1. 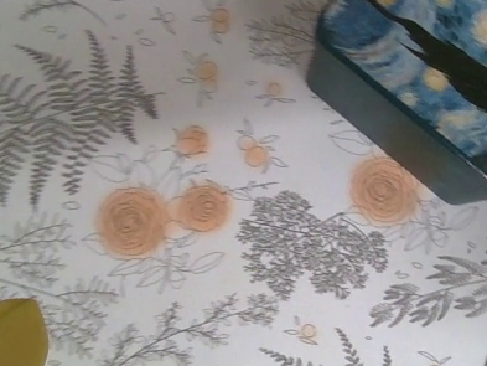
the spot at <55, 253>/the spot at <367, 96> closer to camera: spot at <367, 96>
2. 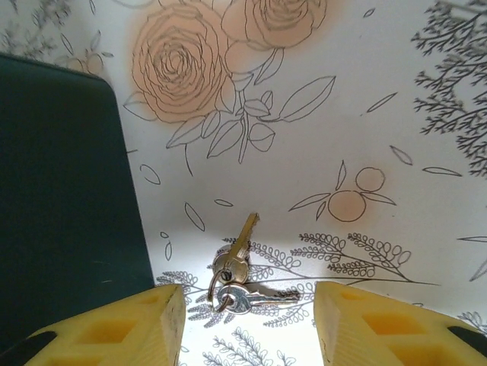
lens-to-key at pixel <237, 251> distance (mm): 110
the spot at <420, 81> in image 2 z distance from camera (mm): 85
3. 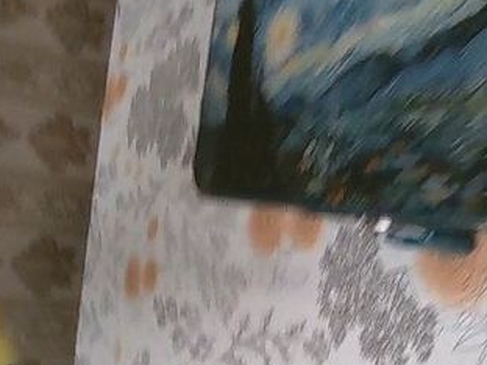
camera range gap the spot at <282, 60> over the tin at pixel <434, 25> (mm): 66
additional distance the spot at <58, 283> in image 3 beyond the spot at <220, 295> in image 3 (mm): 345
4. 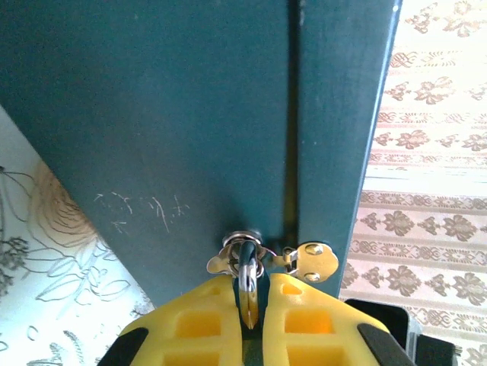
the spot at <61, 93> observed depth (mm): 67
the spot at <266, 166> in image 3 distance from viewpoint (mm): 219
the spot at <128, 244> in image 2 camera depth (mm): 114
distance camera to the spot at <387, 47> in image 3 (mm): 169
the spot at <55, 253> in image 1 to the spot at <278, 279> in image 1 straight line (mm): 126
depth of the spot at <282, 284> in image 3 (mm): 335
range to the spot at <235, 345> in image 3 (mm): 371
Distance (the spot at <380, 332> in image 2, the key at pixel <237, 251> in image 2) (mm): 53
